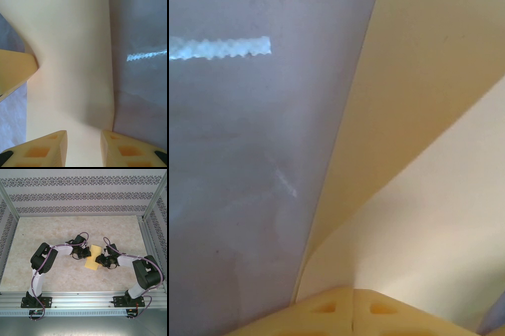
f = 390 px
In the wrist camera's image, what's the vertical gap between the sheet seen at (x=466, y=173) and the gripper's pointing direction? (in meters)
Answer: 0.021 m up.
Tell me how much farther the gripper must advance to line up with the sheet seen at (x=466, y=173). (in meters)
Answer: That'd be 0.030 m.
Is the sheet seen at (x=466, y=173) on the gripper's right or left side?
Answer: Going by the photo, right.
